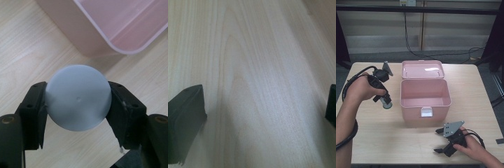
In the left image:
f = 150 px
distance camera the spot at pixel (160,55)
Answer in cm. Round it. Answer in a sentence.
The distance between the lens and the spot at pixel (160,55) is 30 centimeters.
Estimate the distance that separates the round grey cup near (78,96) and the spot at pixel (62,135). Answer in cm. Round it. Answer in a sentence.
distance from the round grey cup near (78,96) to the spot at pixel (62,135) is roughly 20 centimeters
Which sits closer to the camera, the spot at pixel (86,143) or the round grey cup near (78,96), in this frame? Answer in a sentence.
In this photo, of the spot at pixel (86,143) and the round grey cup near (78,96), the one closer to the camera is the round grey cup near (78,96).
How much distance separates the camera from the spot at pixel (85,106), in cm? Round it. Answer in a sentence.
The camera sees the spot at pixel (85,106) at a depth of 9 centimeters.
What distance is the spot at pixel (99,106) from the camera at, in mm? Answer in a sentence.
From where the picture was taken, the spot at pixel (99,106) is about 93 millimeters away.
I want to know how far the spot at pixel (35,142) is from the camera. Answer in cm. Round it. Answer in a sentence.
Relative to the camera, the spot at pixel (35,142) sits at a depth of 7 centimeters.
